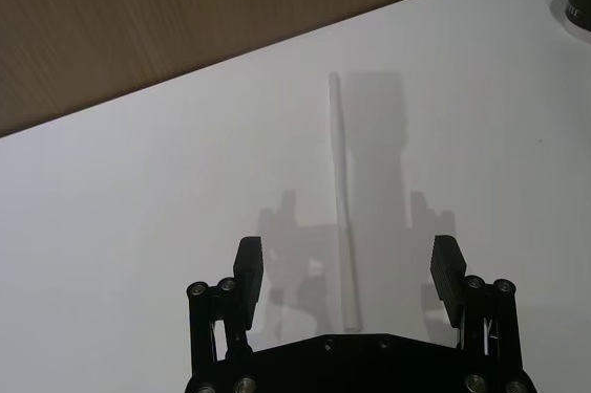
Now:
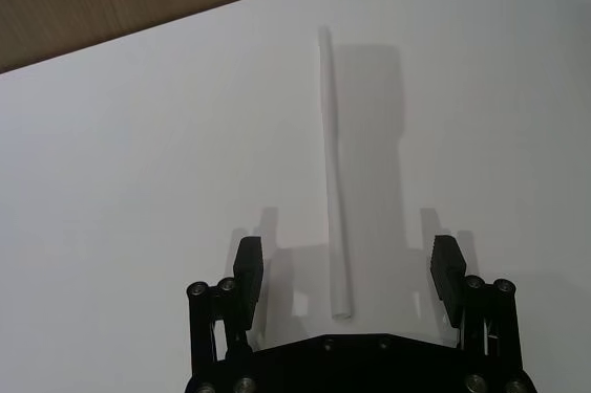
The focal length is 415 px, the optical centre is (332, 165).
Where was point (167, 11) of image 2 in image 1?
[194, 60]
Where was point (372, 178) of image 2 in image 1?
[377, 209]
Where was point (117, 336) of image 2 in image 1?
[161, 348]
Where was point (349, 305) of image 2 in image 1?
[357, 320]
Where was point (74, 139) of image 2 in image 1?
[117, 178]
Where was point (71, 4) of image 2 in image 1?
[113, 59]
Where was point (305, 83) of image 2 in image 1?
[317, 124]
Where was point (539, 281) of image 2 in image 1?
[522, 298]
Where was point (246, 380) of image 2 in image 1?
on the gripper
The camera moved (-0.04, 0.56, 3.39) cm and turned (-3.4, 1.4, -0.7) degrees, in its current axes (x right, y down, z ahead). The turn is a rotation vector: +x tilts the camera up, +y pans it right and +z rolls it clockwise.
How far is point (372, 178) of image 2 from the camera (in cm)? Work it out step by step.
In image 1: (377, 209)
Lens distortion: small
With the camera's turn undone = (377, 209) rotated by (3.4, -1.4, 0.7) degrees = (366, 185)
Disparity in y = 185 - 178 = 7 px, too small to triangulate
Depth by eye: about 22.2 cm
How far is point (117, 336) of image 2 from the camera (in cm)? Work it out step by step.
In image 1: (161, 348)
Lens distortion: small
With the camera's turn undone = (161, 348) rotated by (3.4, -1.4, 0.7) degrees = (151, 319)
Disparity in x = 151 - 117 = 34 px
Pixels from centre = 151 - 332 = -181 px
Depth = (focal length * move right - pixels from centre * move ahead) / disparity = (415 * (-0.04) - (-181) * 3.39) / 34 = (-16.6 - (-613.59)) / 34 = 596.99 / 34 = 17.6 cm
